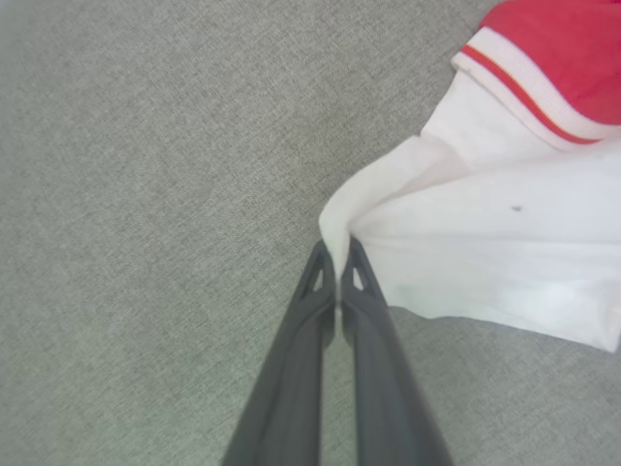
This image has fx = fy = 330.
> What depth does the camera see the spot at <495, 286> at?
11.7 centimetres.
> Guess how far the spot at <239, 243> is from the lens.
14.5 centimetres.
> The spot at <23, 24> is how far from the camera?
19.5 centimetres.
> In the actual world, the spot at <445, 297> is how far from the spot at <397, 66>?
9.8 centimetres.
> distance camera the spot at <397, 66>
13.2 centimetres.
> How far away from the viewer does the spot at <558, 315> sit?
11.6 centimetres.
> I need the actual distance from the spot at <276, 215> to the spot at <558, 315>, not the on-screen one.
12.1 centimetres.
